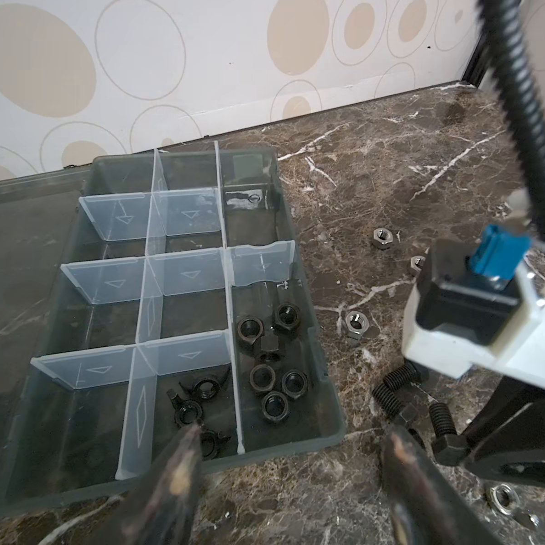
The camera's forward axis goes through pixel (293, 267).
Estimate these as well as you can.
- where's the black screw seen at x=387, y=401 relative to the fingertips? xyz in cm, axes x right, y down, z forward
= [7.5, 4.7, 14.5]
